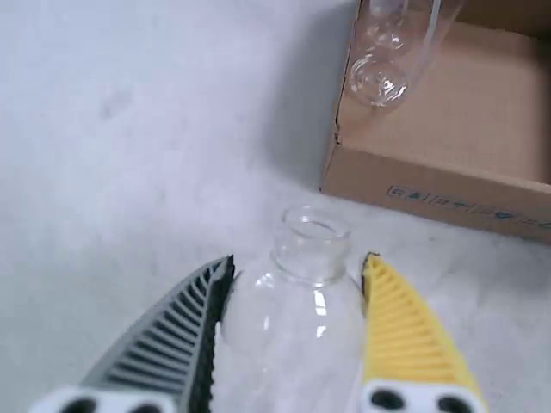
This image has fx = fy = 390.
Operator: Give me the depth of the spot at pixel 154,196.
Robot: Maybe 21.7 cm.
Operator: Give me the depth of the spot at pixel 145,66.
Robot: Maybe 25.4 cm.
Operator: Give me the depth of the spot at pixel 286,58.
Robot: Maybe 25.7 cm.
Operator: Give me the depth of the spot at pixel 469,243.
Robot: Maybe 20.5 cm.
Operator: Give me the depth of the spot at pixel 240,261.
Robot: Maybe 20.2 cm.
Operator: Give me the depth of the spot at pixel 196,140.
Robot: Maybe 23.1 cm.
